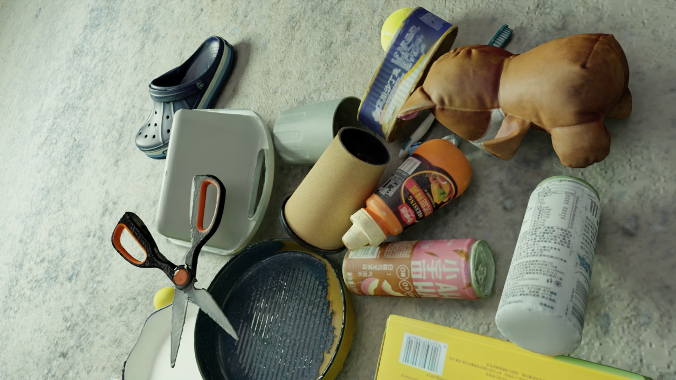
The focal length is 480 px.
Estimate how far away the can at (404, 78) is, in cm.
54.4
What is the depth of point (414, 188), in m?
0.467
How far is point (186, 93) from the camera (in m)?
0.803
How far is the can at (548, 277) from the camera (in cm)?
38.7
